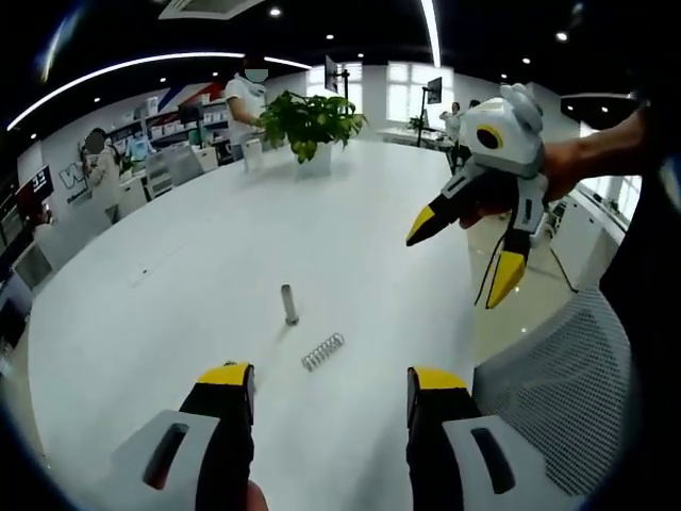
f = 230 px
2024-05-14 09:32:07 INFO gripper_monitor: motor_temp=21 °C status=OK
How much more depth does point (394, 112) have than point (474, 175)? The depth of point (394, 112) exceeds that of point (474, 175) by 3.93 metres.
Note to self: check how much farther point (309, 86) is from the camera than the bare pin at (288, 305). Subtracting the depth of the bare pin at (288, 305) from that of point (309, 86) gives 4.21 metres.
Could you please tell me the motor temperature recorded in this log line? 21 °C
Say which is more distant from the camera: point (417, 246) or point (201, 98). In this photo, of point (417, 246) and point (201, 98), the more distant one is point (201, 98).
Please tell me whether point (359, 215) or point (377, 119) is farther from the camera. Measured from the camera, the farther of point (359, 215) and point (377, 119) is point (377, 119).
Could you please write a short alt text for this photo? Grippers with yellow tips work around a white table in a busy office.
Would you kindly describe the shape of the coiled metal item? It is a helix, like a small cylinder made of looping wire.
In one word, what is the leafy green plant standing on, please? Table
